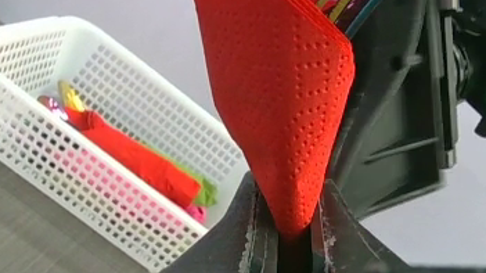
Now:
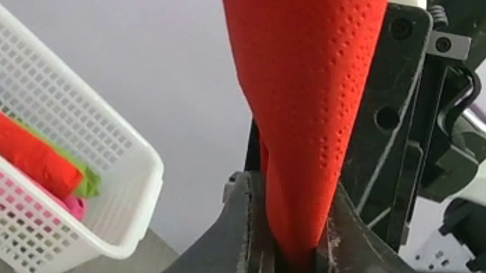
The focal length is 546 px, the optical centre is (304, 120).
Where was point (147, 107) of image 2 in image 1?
hidden
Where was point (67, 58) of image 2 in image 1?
[179, 85]
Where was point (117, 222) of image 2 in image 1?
hidden
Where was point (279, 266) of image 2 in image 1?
on the gripper
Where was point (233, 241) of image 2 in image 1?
on the gripper
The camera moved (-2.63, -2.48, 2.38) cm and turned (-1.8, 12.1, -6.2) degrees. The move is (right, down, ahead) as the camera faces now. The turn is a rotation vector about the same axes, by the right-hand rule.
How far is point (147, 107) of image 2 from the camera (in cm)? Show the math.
In image 1: hidden, so can't triangulate
Depth by eye ~ 80.7 cm
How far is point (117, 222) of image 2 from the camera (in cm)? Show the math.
In image 1: hidden, so can't triangulate
Depth by eye ~ 59.9 cm
